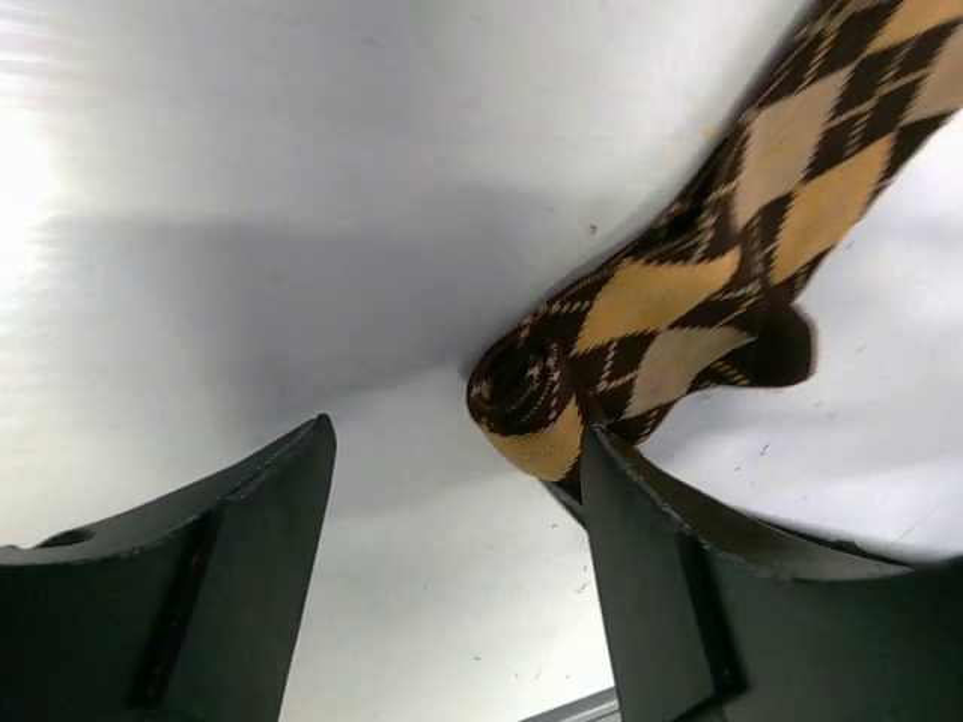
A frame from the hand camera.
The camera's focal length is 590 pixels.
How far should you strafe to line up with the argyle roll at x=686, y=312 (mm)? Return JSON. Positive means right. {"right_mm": 74}
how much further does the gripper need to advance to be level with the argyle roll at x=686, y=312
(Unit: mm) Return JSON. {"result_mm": 56}
